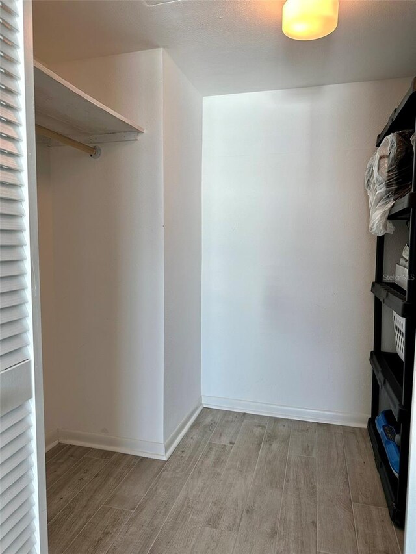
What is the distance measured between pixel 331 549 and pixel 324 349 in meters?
1.24

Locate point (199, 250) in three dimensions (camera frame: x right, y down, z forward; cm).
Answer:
(-6, -19, 274)

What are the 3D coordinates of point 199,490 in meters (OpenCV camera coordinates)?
(-0.04, 1.06, 1.90)

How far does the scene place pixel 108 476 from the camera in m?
2.00

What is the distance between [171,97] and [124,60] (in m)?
0.31

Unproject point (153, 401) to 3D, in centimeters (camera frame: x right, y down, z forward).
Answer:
(-31, 71, 217)

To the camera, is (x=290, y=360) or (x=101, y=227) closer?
(x=101, y=227)

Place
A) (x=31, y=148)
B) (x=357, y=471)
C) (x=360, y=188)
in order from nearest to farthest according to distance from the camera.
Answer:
1. (x=31, y=148)
2. (x=357, y=471)
3. (x=360, y=188)

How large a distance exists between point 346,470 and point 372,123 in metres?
2.06

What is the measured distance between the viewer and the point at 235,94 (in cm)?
258

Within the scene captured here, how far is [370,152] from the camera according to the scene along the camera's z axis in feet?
7.92

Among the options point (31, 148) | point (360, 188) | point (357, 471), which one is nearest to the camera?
point (31, 148)

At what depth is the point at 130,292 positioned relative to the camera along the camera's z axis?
2.16m

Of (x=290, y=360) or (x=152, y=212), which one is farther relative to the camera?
(x=290, y=360)

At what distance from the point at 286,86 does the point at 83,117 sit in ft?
4.45

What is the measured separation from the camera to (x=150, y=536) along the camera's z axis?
1.60 meters

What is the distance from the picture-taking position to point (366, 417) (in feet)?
8.28

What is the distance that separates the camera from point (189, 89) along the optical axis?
2396 millimetres

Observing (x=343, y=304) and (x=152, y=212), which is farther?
(x=343, y=304)

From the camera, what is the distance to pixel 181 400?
2.44 metres

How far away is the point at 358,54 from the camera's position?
2025 millimetres

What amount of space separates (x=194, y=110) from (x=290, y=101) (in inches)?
25.0

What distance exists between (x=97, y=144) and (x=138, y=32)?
0.59 meters
